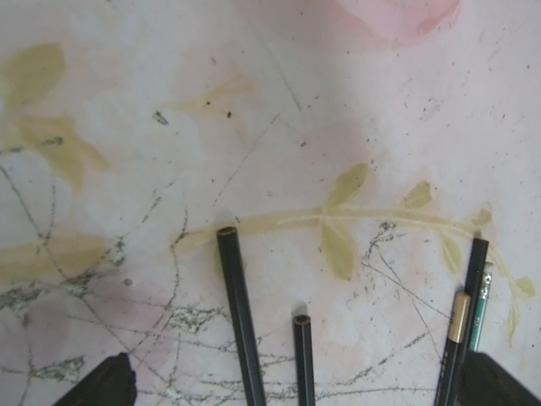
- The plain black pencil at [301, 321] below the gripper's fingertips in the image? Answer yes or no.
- No.
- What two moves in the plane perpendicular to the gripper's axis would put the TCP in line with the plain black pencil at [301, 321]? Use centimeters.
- Shift 0.2 centimeters right and 2.6 centimeters down.
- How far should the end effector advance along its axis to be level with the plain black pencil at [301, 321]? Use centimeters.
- 4.1 centimeters along the approach axis.
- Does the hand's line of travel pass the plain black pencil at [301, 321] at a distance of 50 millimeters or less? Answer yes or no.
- Yes
